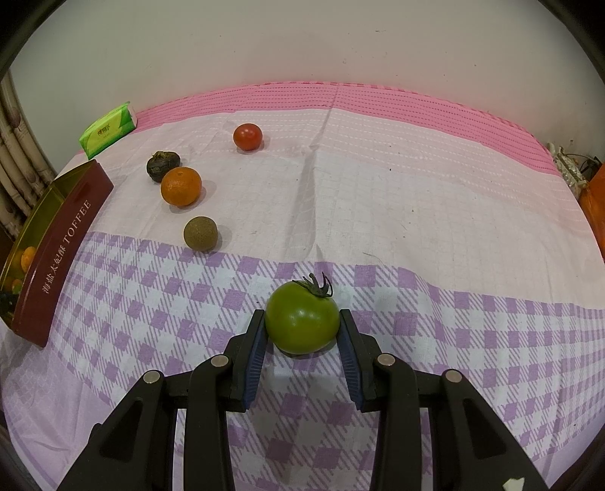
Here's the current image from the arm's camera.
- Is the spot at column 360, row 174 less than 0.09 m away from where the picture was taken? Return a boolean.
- False
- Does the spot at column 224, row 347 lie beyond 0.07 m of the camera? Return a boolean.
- True
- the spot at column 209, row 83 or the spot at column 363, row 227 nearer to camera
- The spot at column 363, row 227.
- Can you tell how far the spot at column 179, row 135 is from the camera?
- ~0.278 m.
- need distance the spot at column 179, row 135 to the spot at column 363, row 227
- ~0.302 m.
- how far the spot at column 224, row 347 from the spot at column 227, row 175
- ~0.158 m.
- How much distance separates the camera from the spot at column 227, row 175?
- ~0.206 m.
